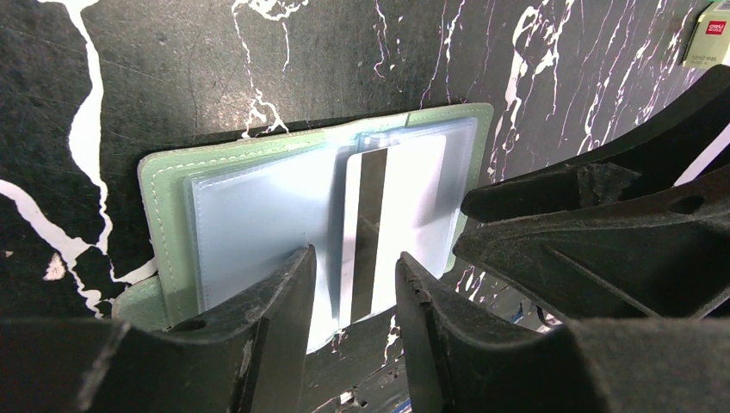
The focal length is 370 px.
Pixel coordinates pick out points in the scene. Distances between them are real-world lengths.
Distance (the spot at pixel (477, 117), the spot at pixel (622, 37)) ... 17.6 centimetres
nearest to cam (the spot at pixel (477, 117)|the spot at pixel (226, 255)) ... the spot at pixel (226, 255)
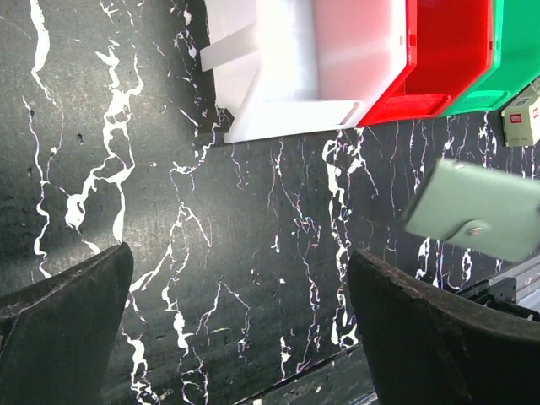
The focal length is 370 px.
Distance (the spot at pixel (228, 149), the spot at pixel (229, 177)) ... 2.1 centimetres
nearest to cam (the spot at pixel (77, 353)|the spot at pixel (228, 149)) ... the spot at pixel (77, 353)
